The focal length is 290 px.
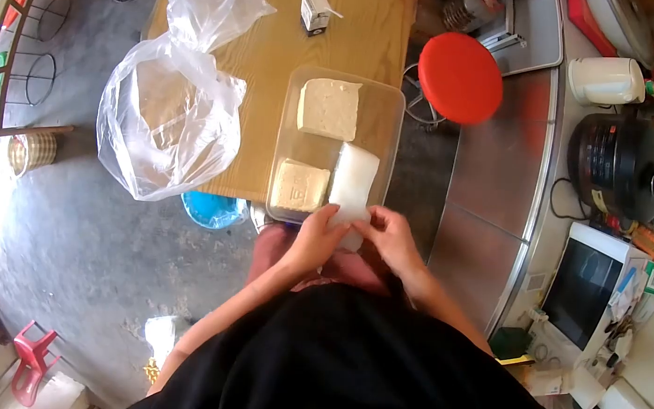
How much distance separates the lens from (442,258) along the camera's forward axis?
1.191 metres

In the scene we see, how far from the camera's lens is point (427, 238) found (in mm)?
1496

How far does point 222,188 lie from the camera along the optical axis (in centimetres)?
59.7

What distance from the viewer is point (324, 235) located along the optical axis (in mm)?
418

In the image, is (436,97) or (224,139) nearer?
(224,139)

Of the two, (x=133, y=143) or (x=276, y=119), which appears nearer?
(x=133, y=143)

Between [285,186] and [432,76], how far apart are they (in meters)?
0.599

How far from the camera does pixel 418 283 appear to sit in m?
0.393

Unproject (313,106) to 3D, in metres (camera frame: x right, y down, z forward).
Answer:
(-0.022, -0.174, 0.492)

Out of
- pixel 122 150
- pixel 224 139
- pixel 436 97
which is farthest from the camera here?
pixel 436 97

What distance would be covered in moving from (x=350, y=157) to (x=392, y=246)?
0.186m

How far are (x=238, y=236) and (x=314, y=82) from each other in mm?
1045

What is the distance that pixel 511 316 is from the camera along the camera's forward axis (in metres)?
0.702

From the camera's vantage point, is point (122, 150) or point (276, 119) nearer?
point (122, 150)

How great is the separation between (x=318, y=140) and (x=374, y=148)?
0.117 metres

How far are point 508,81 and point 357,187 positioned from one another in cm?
86.5

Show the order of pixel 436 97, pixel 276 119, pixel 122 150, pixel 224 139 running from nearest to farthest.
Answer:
pixel 122 150, pixel 224 139, pixel 276 119, pixel 436 97

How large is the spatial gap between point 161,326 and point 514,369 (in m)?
1.611

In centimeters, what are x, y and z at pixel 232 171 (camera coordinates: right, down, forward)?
(-19.9, -7.2, 58.6)

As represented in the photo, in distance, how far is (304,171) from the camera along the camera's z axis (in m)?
0.547

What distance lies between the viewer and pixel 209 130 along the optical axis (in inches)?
17.76

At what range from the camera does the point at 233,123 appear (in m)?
0.395

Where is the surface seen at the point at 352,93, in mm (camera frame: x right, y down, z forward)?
(47, -196, 482)
